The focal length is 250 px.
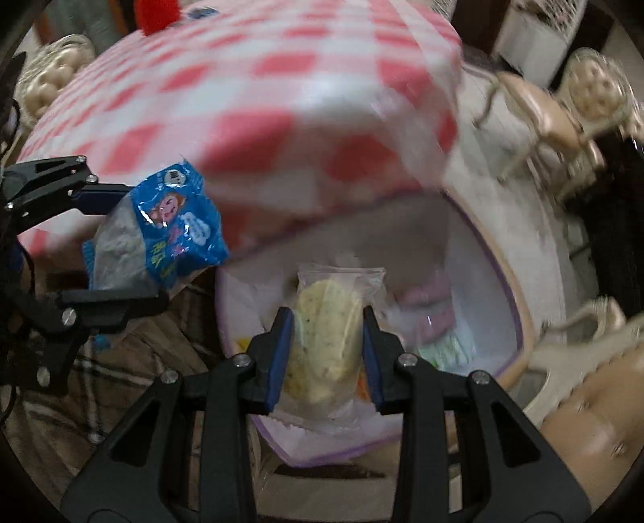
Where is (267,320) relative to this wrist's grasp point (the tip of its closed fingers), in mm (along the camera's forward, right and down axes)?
(209, -84, 62)

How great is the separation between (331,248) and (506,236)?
103.9cm

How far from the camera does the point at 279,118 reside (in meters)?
0.142

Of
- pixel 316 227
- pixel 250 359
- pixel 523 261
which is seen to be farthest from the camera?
pixel 523 261

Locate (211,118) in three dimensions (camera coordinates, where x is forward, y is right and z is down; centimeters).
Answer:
(14.5, -8.2, -9.6)

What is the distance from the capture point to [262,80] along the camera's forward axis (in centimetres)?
16.3

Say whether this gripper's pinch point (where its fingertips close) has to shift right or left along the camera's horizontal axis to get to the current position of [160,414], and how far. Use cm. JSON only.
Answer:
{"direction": "left", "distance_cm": 4.8}

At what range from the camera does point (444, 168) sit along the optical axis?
0.300 meters

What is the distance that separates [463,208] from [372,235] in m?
0.138

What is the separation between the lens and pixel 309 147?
0.170m

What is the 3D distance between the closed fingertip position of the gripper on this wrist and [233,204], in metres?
0.115

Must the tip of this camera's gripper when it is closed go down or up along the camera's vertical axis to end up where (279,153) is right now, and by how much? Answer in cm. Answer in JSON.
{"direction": "up", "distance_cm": 10.4}

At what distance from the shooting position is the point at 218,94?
0.518 ft

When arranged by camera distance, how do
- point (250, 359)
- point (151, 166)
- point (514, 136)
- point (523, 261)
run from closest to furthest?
point (250, 359) < point (151, 166) < point (523, 261) < point (514, 136)

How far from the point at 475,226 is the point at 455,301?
0.417 ft

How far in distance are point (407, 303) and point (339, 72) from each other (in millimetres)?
295

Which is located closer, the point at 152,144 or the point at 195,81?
the point at 152,144

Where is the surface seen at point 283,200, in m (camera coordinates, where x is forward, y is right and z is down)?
(0.205, -0.035, -0.043)

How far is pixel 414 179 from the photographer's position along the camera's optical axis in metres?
0.253

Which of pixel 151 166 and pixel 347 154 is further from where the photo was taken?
pixel 347 154

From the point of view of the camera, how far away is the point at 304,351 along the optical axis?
9.9 cm

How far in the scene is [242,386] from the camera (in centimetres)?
6.8

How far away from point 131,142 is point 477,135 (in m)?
1.653

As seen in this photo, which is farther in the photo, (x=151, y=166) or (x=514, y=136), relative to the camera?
(x=514, y=136)

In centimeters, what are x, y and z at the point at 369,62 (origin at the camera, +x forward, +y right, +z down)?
(17.6, 4.0, -17.3)

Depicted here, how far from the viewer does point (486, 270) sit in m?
0.264

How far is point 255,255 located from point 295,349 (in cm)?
18.8
